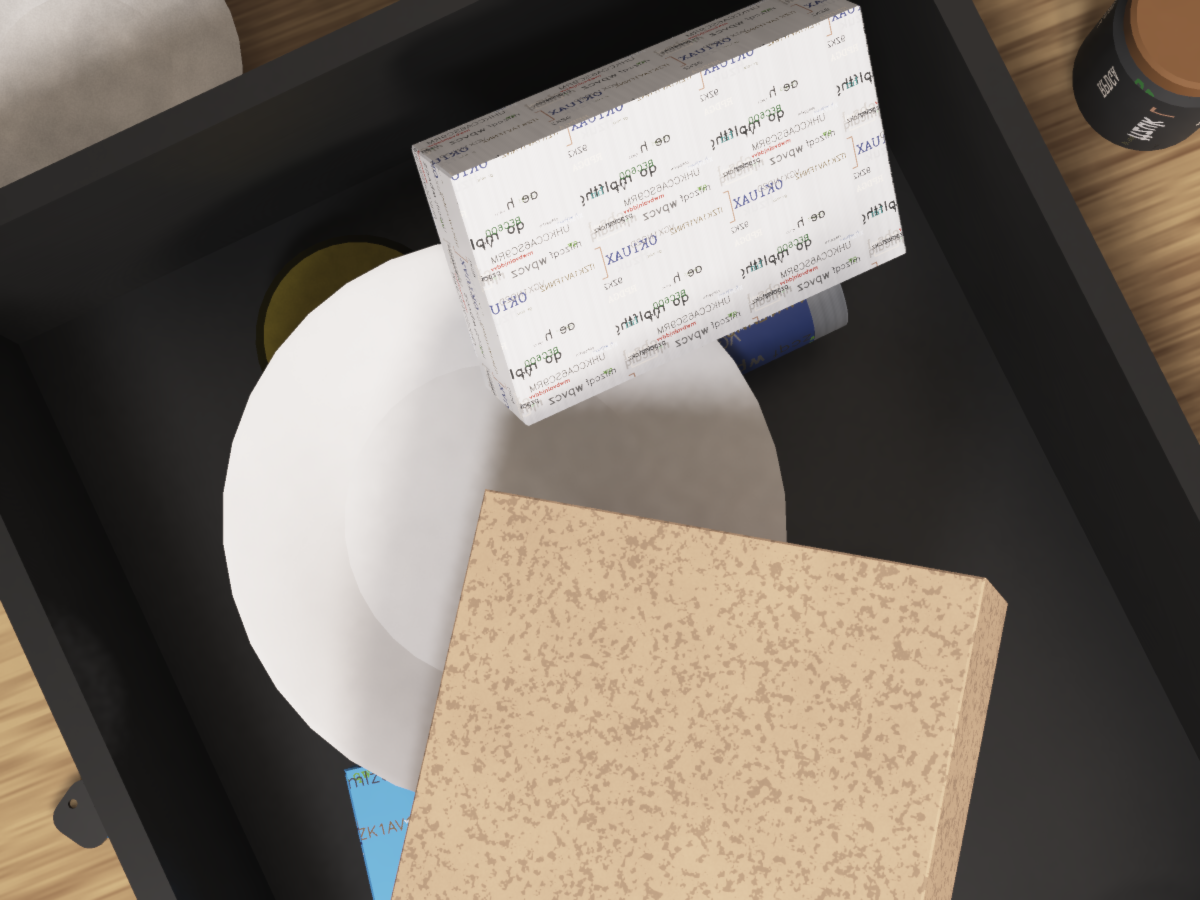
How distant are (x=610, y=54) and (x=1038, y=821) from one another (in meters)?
0.372

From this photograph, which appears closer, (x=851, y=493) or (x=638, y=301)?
(x=638, y=301)

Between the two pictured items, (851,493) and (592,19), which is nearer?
(592,19)

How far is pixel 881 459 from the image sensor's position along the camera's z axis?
3.017 ft

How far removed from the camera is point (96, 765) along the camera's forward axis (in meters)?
0.742

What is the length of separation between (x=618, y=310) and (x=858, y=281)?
183mm

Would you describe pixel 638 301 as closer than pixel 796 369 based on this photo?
Yes

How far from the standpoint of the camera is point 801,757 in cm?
70.3

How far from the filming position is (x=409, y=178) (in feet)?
3.054

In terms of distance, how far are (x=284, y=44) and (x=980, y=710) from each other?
430 millimetres

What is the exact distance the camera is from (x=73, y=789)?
2.972 ft

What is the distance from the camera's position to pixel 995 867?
0.903 metres

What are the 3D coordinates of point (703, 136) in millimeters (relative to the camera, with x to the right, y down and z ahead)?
(37, -111, 765)

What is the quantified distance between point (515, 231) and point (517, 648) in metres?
0.144

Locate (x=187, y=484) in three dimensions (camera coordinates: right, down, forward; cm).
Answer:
(-17.6, 1.5, 91.9)

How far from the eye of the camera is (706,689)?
0.718 m

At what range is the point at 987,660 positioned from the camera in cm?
72.9
